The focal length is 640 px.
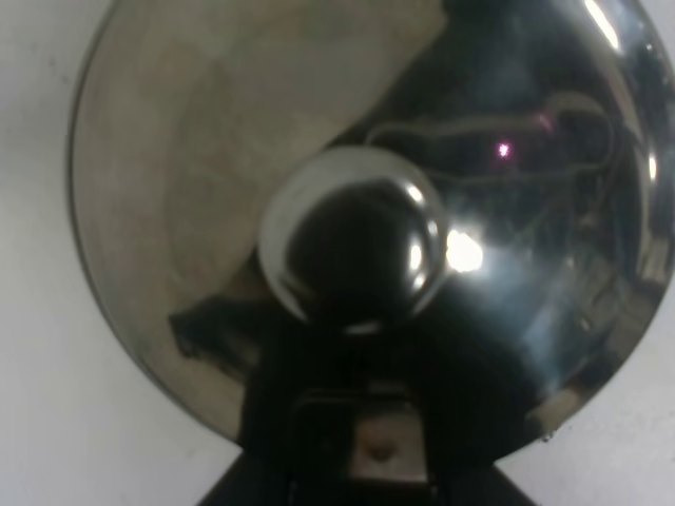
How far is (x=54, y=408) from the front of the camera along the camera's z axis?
0.657 feet

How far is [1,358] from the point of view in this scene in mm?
200

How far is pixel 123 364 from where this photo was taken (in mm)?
194

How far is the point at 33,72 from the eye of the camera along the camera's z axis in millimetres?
185

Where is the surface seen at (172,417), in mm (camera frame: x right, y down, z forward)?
(-52, 49, 194)

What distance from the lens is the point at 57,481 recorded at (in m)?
0.204

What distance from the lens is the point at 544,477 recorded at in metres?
0.186

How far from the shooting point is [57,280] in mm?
194

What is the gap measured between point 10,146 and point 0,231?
26 mm

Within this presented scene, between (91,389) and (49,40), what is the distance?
10.3 centimetres

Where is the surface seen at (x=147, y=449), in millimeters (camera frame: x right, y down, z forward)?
(-60, 59, 197)

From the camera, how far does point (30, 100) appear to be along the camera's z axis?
7.34 inches

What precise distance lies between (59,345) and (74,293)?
17 millimetres

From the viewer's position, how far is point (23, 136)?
18.8 cm

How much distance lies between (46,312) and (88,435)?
0.040 m

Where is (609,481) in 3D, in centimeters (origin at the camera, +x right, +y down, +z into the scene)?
(7.5, 6.4, 18.3)
